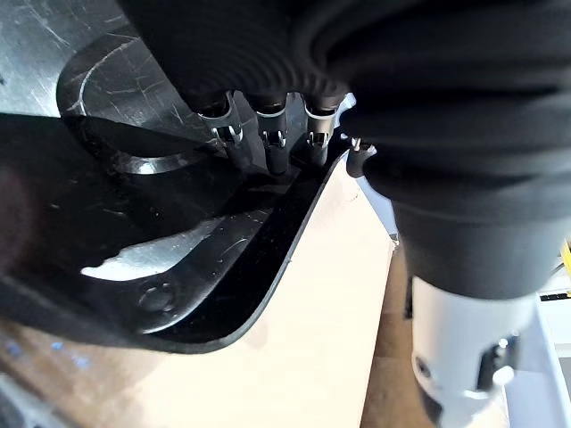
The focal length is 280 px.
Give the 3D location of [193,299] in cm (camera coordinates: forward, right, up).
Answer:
(9.7, -3.4, -2.4)

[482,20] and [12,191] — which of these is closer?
[482,20]

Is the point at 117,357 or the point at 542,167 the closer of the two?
the point at 542,167

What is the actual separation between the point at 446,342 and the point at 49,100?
0.14 m

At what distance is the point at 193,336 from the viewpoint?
85 mm

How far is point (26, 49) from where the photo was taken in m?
0.09

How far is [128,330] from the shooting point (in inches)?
3.16

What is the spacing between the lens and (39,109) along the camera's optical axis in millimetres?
91

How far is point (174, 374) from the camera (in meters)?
0.09

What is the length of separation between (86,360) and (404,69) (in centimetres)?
10.2

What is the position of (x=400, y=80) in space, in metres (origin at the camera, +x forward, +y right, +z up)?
(0.050, 0.019, 0.027)

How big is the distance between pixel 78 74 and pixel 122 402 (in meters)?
0.11

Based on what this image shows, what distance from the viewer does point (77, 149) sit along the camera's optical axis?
96 mm

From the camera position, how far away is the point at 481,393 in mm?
72

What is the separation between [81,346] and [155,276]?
27mm

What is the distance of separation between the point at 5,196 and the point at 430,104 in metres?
0.10

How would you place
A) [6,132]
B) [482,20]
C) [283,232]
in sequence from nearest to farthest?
[482,20], [6,132], [283,232]

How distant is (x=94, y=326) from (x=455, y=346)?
0.09 metres

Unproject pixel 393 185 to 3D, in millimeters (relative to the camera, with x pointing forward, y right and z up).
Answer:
(61, 22, 10)

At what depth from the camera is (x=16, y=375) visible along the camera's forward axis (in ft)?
0.22

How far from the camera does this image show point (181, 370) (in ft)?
0.30

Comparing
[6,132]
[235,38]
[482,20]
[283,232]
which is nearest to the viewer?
[482,20]

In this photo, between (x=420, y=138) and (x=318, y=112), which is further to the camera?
(x=318, y=112)
